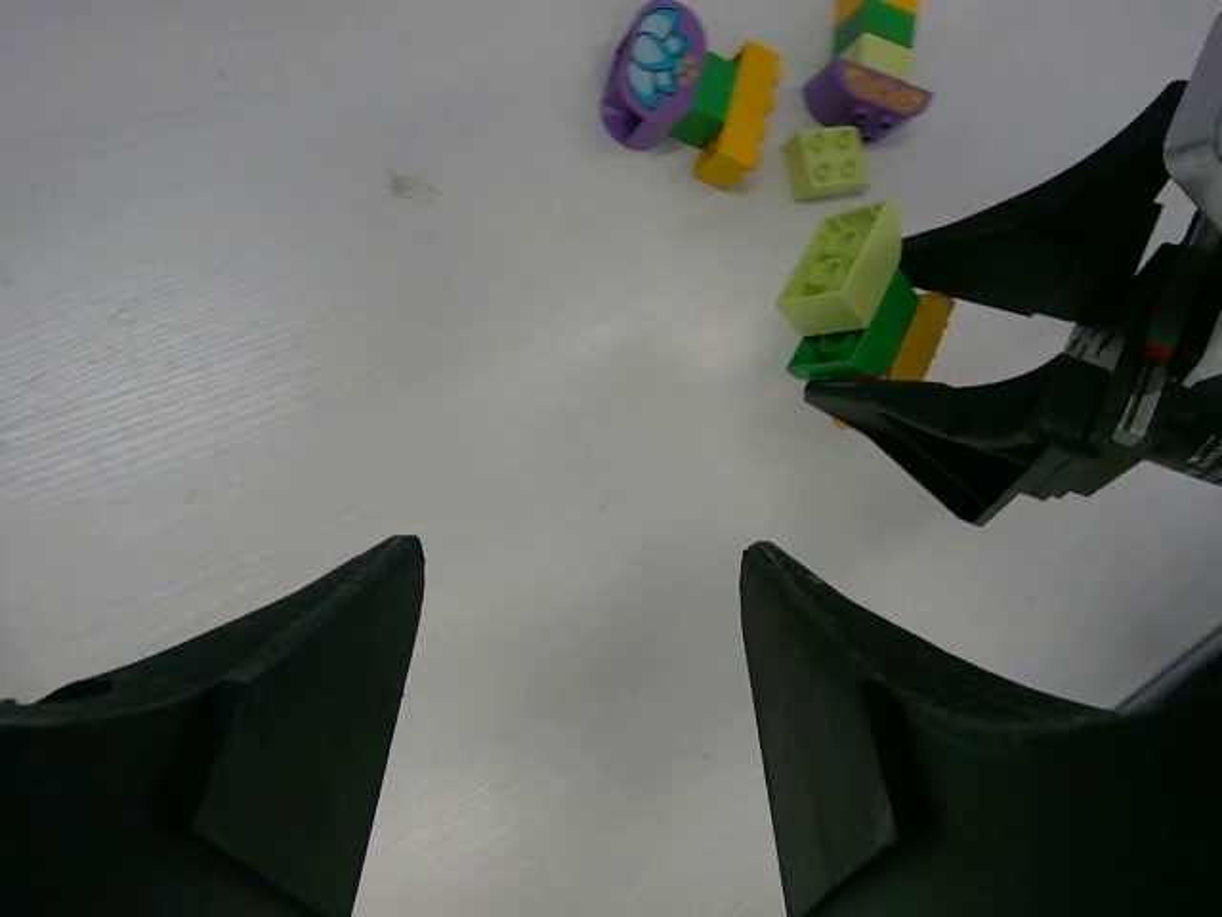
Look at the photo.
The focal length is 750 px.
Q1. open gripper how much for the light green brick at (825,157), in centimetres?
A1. 4.2 centimetres, roughly.

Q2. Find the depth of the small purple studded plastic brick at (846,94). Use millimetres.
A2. Depth: 387 millimetres.

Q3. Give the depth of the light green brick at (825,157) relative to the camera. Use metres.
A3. Approximately 0.392 metres.

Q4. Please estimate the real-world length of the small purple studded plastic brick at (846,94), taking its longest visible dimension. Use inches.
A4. Probably 2.3 inches.

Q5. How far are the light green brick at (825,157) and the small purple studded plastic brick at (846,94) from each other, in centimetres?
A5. Estimated: 3.3 centimetres.

